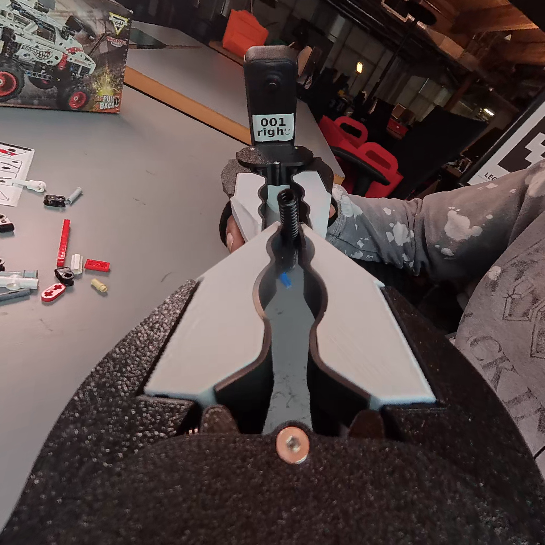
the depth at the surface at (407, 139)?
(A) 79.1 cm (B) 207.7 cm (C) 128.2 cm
(C)
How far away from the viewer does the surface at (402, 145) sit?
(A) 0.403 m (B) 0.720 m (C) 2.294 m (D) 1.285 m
(D)
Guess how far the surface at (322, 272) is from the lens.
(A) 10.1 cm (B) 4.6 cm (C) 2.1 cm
(A)
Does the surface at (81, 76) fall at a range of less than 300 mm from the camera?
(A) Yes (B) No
(B)
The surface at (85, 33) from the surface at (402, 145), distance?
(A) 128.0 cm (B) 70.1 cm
(A)
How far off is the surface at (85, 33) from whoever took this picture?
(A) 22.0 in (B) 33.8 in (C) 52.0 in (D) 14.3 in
(D)
